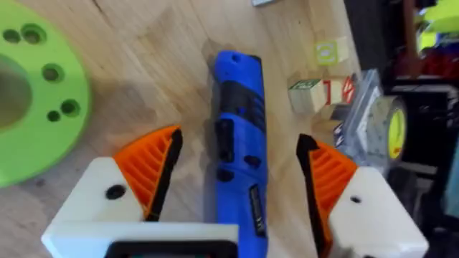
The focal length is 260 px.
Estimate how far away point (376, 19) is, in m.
2.77
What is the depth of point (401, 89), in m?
2.23
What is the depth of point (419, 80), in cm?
215.6
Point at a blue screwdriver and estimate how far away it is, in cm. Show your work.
Pixel: (237, 122)
Opposite edges: (216, 154), (266, 153)
Size in pixels = √((266 − 216)² + (154 − 153)²) = 50 px
Real size ≈ 4.2 cm
Distance from the camera = focal length × real size / size in pixels = 260 × 4.2 / 50 = 21.8 cm
